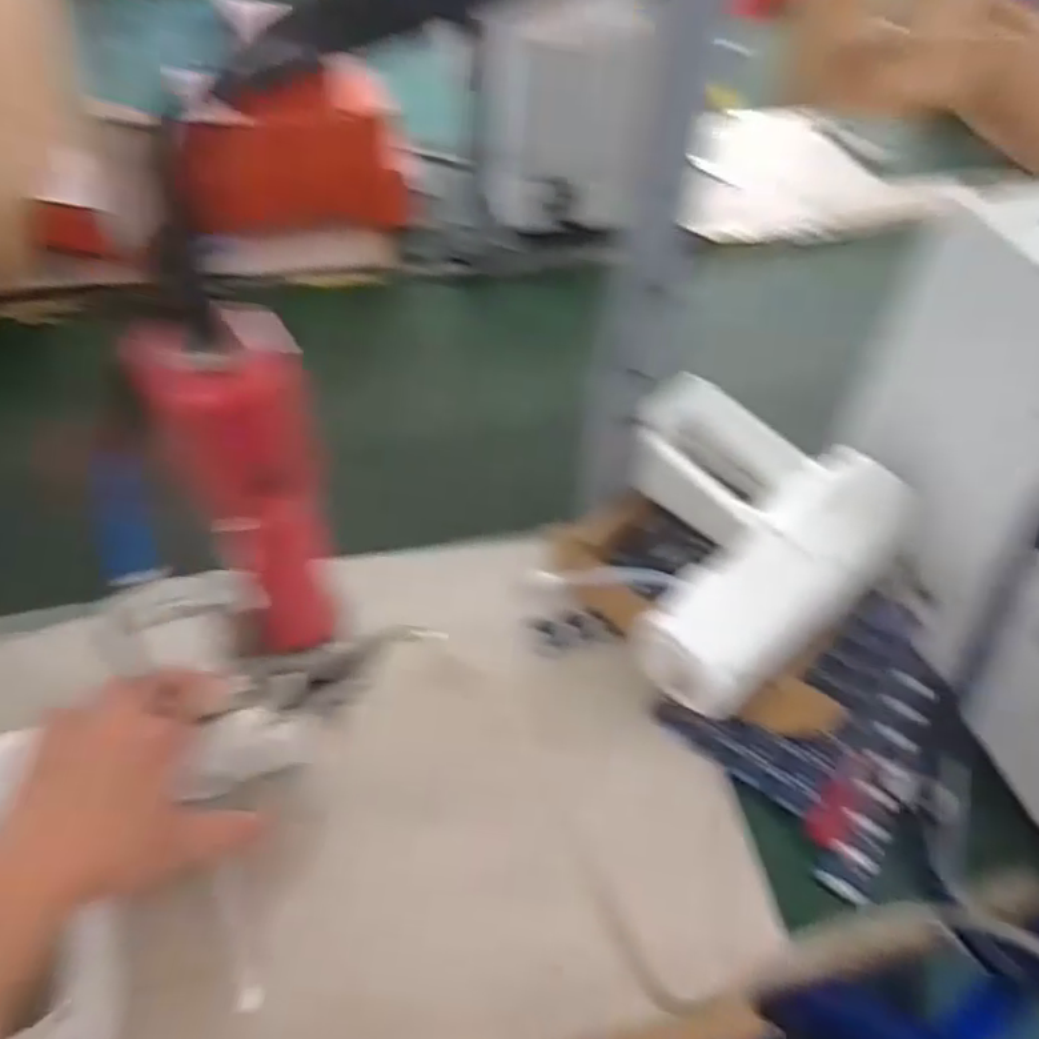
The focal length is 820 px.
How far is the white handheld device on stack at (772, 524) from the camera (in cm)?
54.1
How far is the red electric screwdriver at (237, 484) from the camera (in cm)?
28.4
